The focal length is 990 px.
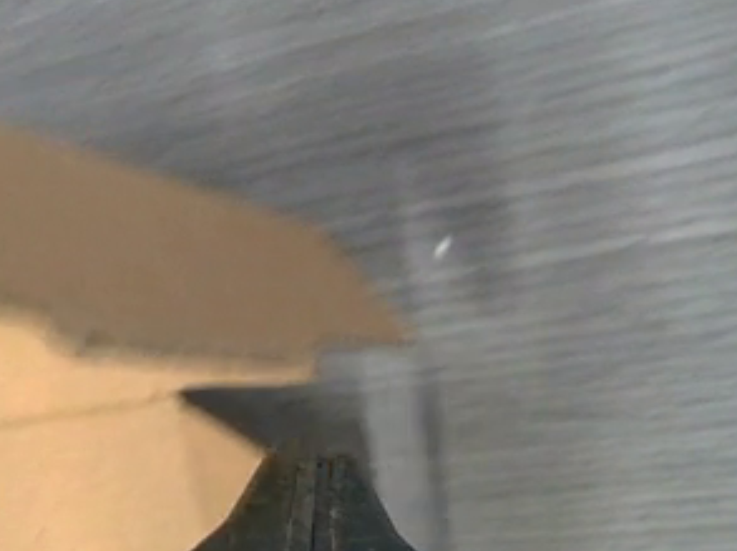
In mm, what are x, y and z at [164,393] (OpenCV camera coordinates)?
(-41, 24, 195)

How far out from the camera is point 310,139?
0.689 feet

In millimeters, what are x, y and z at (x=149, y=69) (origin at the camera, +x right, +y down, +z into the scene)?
(-50, -46, 225)

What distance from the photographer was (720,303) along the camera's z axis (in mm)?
181

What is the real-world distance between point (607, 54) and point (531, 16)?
0.016 meters

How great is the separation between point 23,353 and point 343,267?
0.070m

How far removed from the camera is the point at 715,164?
0.182 metres

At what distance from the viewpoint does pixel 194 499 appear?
0.194 metres

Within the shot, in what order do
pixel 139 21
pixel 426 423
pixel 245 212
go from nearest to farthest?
pixel 245 212, pixel 426 423, pixel 139 21

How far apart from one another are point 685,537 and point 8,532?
0.461 feet

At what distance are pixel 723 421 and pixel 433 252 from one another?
0.063 meters

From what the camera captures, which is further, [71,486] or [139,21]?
[139,21]

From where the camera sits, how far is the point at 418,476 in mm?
200

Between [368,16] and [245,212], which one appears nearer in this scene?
[245,212]

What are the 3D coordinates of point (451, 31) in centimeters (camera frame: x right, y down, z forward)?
(1.6, -4.8, 20.0)

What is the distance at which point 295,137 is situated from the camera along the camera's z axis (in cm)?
21.2

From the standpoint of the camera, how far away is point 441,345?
0.199 metres

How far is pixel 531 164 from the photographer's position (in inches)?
7.63

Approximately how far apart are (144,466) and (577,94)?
0.112 metres

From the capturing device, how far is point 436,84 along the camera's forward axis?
7.90 inches

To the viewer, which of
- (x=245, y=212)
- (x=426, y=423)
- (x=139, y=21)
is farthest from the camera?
(x=139, y=21)

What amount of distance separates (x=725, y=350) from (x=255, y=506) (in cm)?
10.3
